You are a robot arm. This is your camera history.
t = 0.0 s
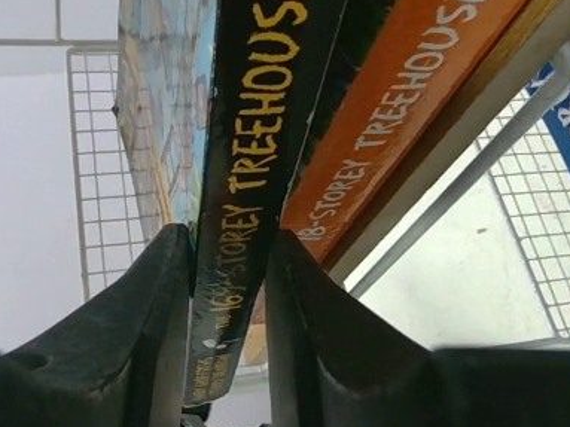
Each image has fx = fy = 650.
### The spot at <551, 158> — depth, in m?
It's roughly 0.452 m from the lens.

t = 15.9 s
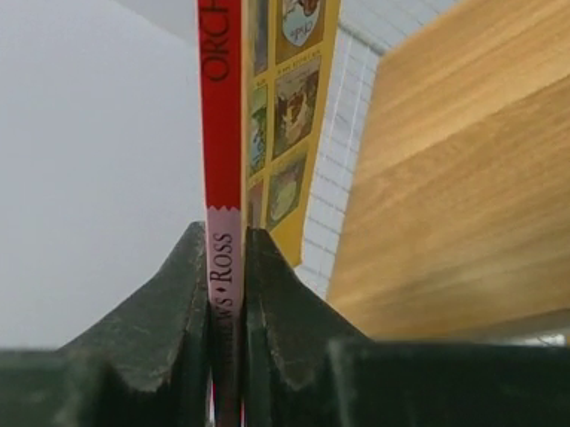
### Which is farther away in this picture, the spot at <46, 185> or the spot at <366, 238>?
The spot at <46, 185>, by depth.

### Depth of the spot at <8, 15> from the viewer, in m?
That's 0.806 m.

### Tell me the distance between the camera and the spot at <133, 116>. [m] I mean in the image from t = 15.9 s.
Approximately 0.880 m.

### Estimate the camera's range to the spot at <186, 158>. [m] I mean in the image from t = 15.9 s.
Roughly 0.914 m.

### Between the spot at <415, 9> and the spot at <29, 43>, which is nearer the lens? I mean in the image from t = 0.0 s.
That would be the spot at <415, 9>.

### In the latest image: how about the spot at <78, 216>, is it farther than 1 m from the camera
no

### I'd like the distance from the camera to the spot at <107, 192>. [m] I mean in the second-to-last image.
The spot at <107, 192> sits about 0.317 m away.

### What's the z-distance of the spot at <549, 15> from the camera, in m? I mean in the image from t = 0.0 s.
Depth: 0.097 m.

